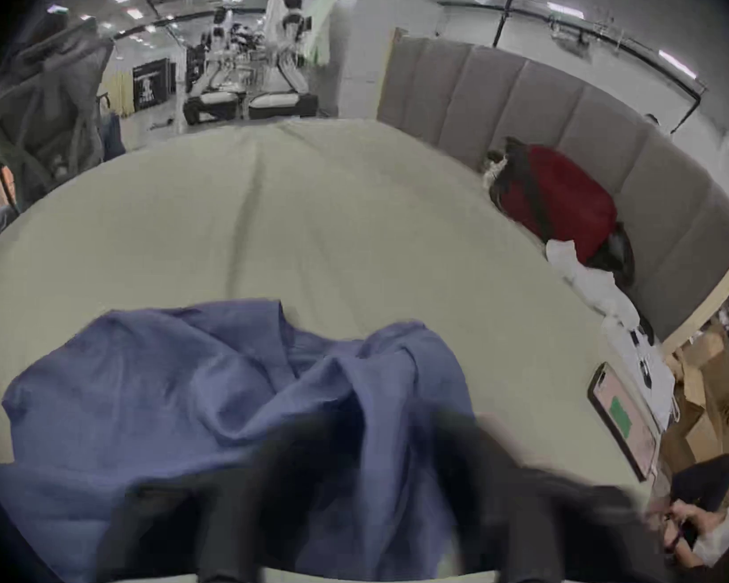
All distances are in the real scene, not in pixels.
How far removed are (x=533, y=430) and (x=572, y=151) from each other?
0.550 m

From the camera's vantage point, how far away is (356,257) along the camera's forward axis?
0.264 meters

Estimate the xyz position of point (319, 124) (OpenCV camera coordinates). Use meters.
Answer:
(-0.142, -0.501, 0.650)

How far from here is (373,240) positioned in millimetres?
289

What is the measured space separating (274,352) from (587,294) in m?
0.445

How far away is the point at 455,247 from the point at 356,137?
1.541 feet

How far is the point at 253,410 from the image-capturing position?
11.9 cm

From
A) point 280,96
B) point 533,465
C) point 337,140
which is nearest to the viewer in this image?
point 533,465

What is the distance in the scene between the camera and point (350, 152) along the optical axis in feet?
1.602

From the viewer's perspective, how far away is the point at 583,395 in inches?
7.51

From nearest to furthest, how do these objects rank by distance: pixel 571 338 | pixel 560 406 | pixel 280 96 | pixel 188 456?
pixel 188 456 < pixel 560 406 < pixel 571 338 < pixel 280 96

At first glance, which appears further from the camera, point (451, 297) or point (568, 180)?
point (568, 180)

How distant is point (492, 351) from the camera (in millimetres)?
213

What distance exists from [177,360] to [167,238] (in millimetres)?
189

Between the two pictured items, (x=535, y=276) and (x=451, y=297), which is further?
(x=535, y=276)

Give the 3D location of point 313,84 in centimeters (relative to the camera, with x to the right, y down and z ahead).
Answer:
(-72.0, -276.6, 260.1)

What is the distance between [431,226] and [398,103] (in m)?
0.650

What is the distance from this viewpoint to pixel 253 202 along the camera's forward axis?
30.6 centimetres

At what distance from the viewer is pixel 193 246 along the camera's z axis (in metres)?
0.235

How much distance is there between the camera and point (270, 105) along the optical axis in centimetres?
194.0

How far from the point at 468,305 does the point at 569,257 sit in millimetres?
260

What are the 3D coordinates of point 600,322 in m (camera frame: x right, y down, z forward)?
(0.372, 0.046, 0.279)

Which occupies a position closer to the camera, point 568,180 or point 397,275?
point 397,275
